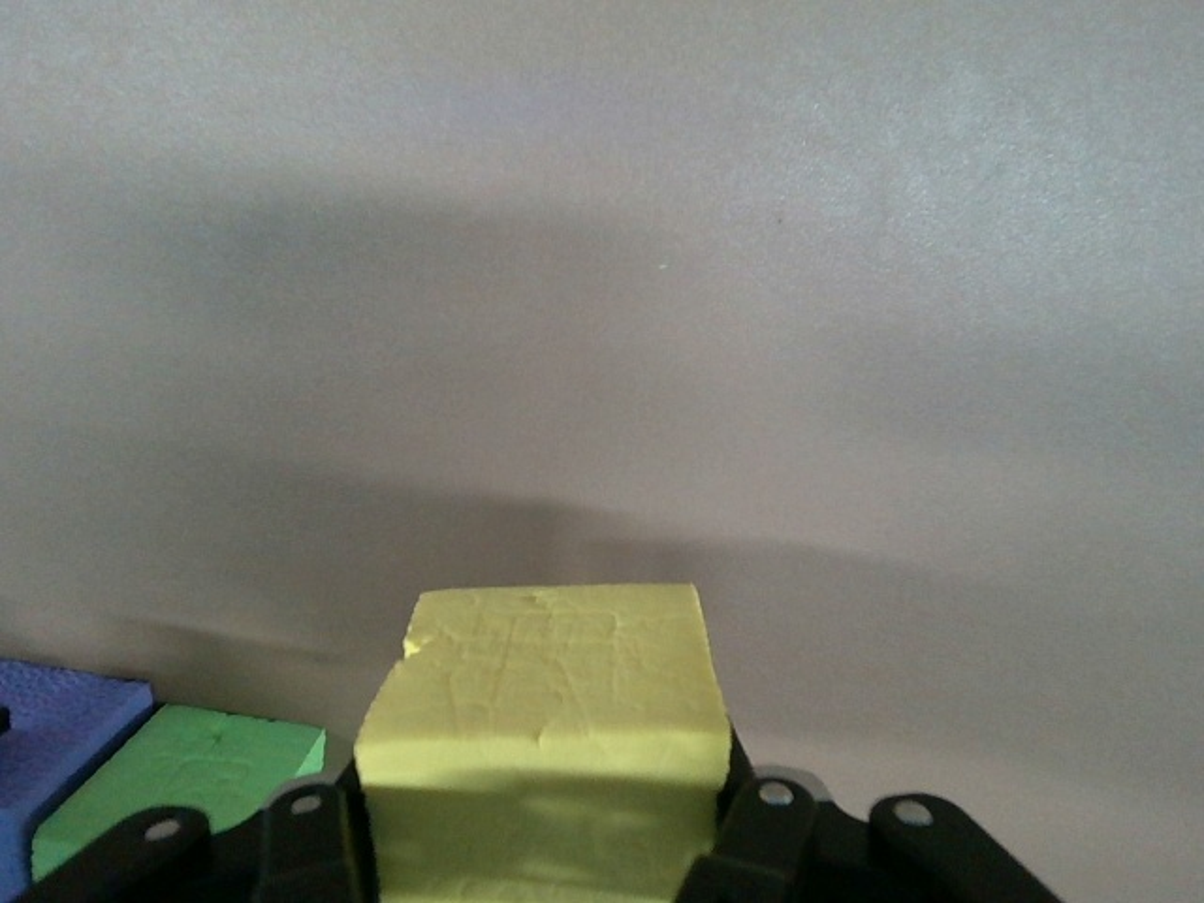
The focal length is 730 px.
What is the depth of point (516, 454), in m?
0.220
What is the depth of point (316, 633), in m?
0.239
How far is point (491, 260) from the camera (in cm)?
20.3
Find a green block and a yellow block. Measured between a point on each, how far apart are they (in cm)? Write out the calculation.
Green block: at (215, 762), depth ≈ 22.7 cm
Yellow block: at (540, 747), depth ≈ 11.2 cm
Gap across the image ≈ 12.4 cm
Depth gap = 22.7 − 11.2 = 11.5 cm
Straight-line distance = √(gap across the image² + depth gap²) = √(12.4² + 11.5²) = 16.9 cm
